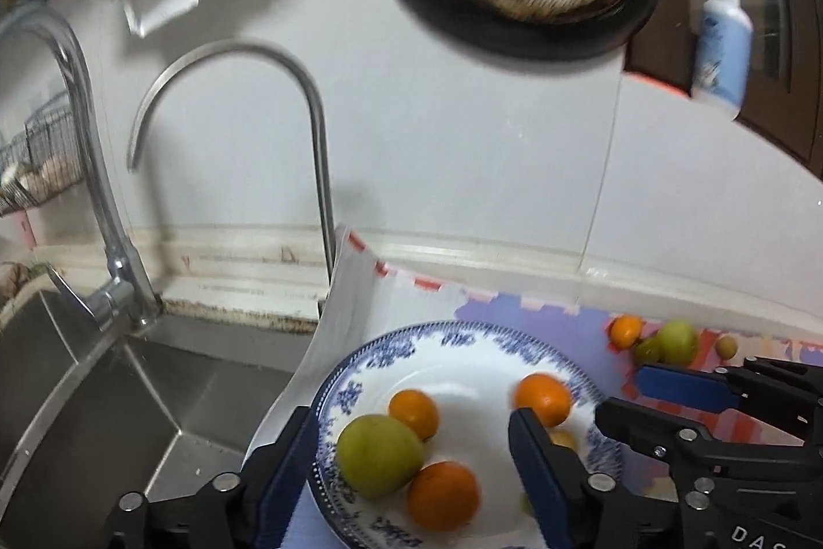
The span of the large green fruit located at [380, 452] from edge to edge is 4.6 centimetres.
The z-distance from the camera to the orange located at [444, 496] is 16.9 centimetres.
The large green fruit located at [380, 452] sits 17.9 centimetres from the camera.
